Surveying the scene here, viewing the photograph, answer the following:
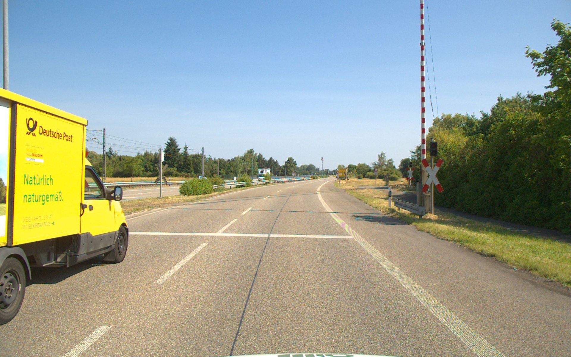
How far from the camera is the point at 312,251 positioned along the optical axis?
9829 mm

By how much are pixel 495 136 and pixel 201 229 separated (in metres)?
15.3

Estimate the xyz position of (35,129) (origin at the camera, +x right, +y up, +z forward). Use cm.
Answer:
(-276, 47, 520)

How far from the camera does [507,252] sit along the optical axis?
385 inches

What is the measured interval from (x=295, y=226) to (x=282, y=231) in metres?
1.26

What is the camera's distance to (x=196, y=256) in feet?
29.6

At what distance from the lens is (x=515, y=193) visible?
20899 mm

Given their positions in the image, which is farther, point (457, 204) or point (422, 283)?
point (457, 204)

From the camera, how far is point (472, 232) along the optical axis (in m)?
13.8

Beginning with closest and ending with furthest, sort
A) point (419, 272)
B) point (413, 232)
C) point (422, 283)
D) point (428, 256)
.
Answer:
point (422, 283) → point (419, 272) → point (428, 256) → point (413, 232)

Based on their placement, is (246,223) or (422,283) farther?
(246,223)

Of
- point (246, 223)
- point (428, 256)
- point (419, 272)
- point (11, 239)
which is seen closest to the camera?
point (11, 239)

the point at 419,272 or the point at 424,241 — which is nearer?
the point at 419,272

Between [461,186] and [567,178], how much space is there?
991 cm

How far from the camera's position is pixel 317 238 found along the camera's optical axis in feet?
38.8

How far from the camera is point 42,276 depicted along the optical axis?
5.54 metres

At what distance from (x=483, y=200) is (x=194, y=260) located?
710 inches

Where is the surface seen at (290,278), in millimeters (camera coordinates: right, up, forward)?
(-2, -1469, 7200)

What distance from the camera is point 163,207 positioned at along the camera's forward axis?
22181 millimetres

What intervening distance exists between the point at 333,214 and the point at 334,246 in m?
8.19

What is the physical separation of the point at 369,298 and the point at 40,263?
3987 mm

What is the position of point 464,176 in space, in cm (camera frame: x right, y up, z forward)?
(1028, -7, 2836)

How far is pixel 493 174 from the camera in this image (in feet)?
76.2
